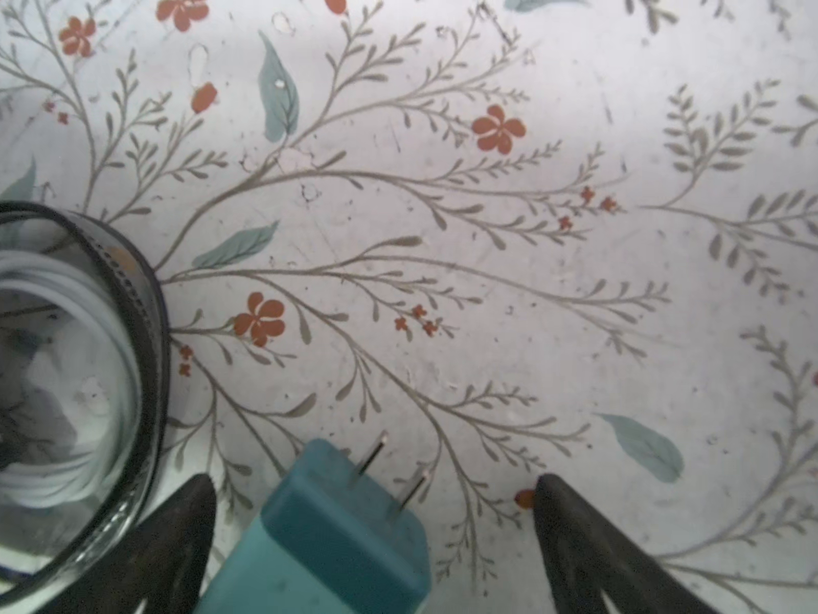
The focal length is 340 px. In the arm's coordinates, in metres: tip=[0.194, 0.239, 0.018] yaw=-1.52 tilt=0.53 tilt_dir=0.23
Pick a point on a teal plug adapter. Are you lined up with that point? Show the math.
Teal plug adapter: at (330, 530)
Where the gripper would land: (378, 496)
Offset right in the picture ≈ -0.009 m
Offset up in the picture ≈ 0.002 m
Picture right, in the arm's axes = (cos(yaw), sin(yaw)) = (cos(-1.52), sin(-1.52)) = (0.051, -0.999)
Picture up, in the arm's axes = (-sin(yaw), cos(yaw)) = (0.999, 0.051)
Move = offset right · picture right + offset up · picture up = -0.009 · (0.051, -0.999) + 0.002 · (0.999, 0.051) = (0.002, 0.009) m
Target = tip + move = (0.194, 0.239) + (0.002, 0.009) = (0.196, 0.248) m
Distance to move = √(0.002² + 0.009²) = 0.009 m
Lined up (within 0.02 m)? 0.009 < 0.02, so yes
